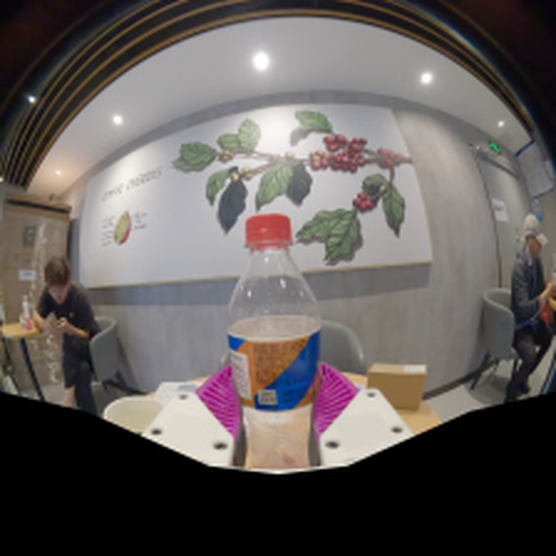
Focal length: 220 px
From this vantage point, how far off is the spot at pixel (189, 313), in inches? 54.0 in
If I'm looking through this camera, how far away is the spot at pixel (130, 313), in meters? 1.442 m
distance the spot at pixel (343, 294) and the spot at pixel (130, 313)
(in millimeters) 1610 mm
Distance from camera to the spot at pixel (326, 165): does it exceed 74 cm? yes
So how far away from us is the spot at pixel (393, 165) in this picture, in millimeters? 1148 mm
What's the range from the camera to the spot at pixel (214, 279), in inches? 51.2 in
